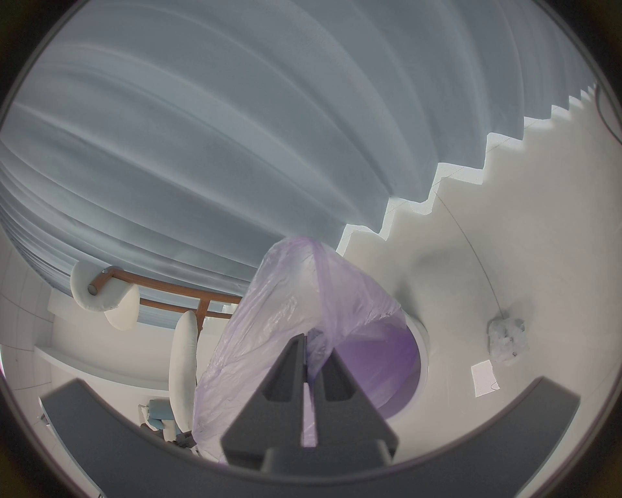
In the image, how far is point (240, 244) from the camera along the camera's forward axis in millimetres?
525

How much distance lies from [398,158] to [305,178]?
213 millimetres

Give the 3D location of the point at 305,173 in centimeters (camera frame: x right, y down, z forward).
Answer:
(-1.2, -16.3, 33.9)

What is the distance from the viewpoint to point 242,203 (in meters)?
0.381

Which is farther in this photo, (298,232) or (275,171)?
(298,232)

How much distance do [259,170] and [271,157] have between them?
68 millimetres

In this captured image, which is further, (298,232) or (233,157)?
(298,232)

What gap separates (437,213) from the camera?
1.346ft

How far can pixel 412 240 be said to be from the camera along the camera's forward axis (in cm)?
44.9

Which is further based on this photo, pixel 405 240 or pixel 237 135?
pixel 405 240

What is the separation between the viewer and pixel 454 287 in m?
0.334

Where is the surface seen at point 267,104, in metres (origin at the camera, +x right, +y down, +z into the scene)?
(-0.073, -0.247, 0.224)

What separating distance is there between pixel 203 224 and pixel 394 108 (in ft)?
1.780

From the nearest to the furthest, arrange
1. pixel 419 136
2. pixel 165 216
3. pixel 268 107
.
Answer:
pixel 268 107
pixel 419 136
pixel 165 216

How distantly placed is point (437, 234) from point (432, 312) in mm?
211

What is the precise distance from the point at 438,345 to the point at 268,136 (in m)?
0.581

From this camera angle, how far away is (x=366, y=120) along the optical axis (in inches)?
10.20

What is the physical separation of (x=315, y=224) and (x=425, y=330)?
17.14 inches

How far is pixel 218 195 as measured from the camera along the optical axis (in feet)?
1.129

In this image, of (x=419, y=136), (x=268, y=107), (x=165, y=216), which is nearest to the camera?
(x=268, y=107)

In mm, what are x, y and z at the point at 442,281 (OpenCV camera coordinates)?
(341, 81, 361)

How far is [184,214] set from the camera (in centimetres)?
40.5

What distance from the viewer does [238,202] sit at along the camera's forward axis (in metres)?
0.374
